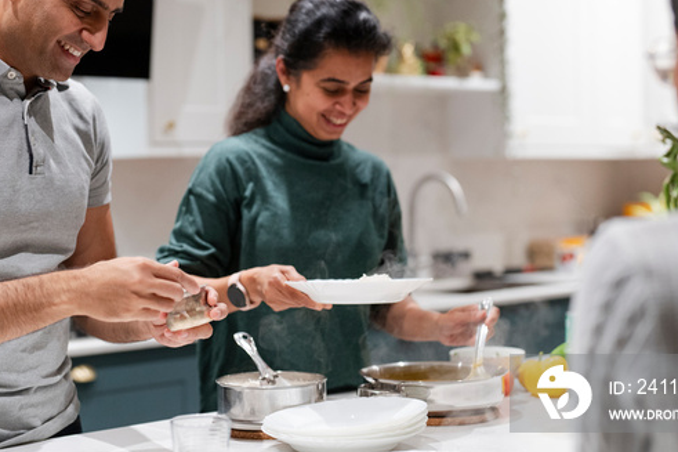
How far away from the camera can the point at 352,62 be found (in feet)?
7.22

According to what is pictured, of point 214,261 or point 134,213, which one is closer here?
point 214,261

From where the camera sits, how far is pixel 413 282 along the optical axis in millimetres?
1700

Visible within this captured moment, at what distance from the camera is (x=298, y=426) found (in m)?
1.53

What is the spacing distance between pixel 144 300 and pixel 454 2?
3271mm

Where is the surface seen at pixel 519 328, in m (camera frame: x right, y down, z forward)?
(0.73, 0.41, 4.00)

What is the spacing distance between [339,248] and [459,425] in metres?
0.58

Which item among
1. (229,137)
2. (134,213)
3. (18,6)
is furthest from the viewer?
(134,213)

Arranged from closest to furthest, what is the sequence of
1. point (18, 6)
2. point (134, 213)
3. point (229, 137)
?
point (18, 6) → point (229, 137) → point (134, 213)

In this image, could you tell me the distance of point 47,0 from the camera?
1591 mm

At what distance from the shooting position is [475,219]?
470cm

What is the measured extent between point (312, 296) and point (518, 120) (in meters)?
2.87

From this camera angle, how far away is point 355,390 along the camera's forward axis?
2.15 metres

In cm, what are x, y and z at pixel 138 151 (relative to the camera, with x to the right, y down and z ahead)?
(-67, -25, 320)

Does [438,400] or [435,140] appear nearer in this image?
[438,400]

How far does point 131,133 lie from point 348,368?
4.76 feet

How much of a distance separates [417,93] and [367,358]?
2467 mm

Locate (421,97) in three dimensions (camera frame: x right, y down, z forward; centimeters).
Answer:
(38, -60, 452)

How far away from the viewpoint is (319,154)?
225 cm

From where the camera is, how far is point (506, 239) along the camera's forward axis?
15.9 feet

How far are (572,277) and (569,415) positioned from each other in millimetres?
2909

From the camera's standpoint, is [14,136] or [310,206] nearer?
[14,136]

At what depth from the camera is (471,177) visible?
185 inches
